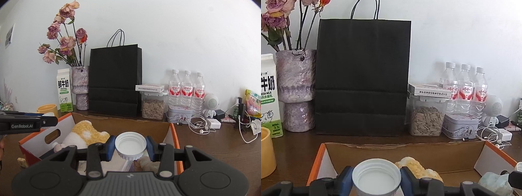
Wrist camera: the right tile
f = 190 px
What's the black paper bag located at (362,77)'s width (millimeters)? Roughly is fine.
253 millimeters
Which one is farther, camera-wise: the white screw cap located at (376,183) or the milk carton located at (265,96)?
the milk carton
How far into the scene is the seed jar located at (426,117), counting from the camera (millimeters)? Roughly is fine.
530 millimeters
